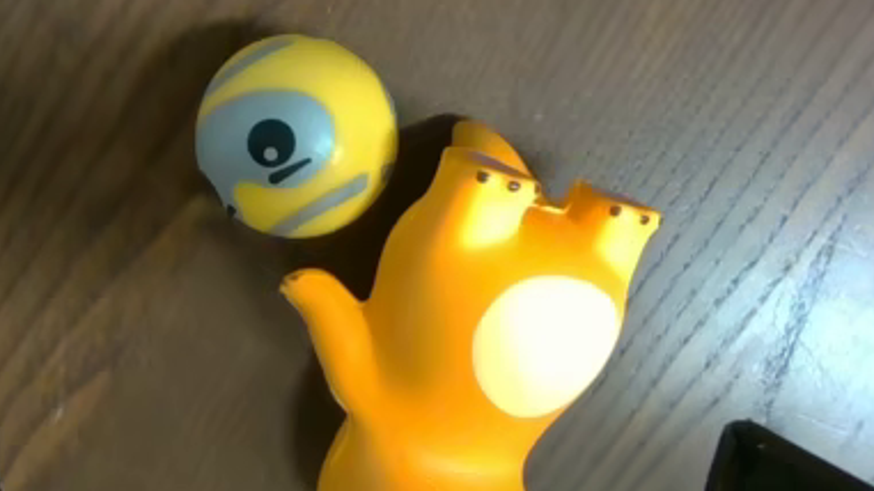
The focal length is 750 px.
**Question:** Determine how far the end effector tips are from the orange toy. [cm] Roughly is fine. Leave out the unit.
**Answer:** 9

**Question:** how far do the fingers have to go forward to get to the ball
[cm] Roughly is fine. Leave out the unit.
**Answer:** 11

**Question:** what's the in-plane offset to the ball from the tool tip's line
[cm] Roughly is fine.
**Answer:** 1 left, then 1 up

